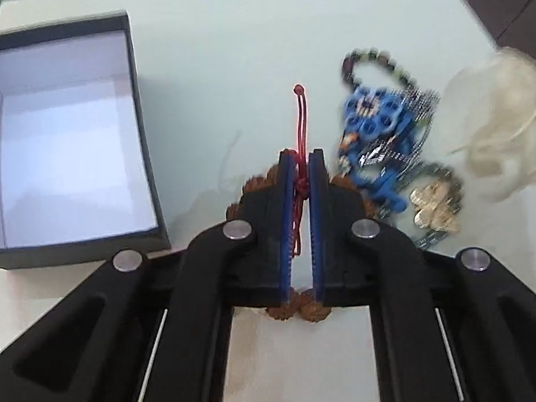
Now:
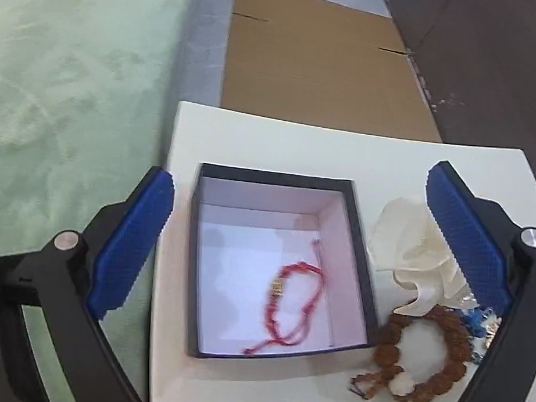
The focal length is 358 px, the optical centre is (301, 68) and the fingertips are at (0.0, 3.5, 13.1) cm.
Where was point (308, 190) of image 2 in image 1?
[98, 38]
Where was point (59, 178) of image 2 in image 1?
out of view
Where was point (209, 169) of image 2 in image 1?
out of view
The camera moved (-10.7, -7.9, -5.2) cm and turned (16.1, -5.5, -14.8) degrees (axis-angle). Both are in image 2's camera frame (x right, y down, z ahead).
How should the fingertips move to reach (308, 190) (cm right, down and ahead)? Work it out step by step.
Match in image 1: (98, 38)
Lens distortion: too large to triangulate
Estimated depth ≈ 23.7 cm
Right of the camera ≈ 0.5 cm
Down from the camera ≈ 8.5 cm
Offset = (right, down, depth) − fingertips = (0.5, 8.5, 23.7) − (0.0, 3.5, 13.1) = (0.5, 5.0, 10.6) cm
Between the fingers? no
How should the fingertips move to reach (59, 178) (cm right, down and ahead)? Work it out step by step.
Match in image 1: out of view, so can't triangulate
Estimated depth ≈ 21.3 cm
Right of the camera ≈ -18.0 cm
Down from the camera ≈ 8.2 cm
Offset = (right, down, depth) − fingertips = (-18.0, 8.2, 21.3) − (0.0, 3.5, 13.1) = (-18.0, 4.7, 8.2) cm
Between the fingers? no
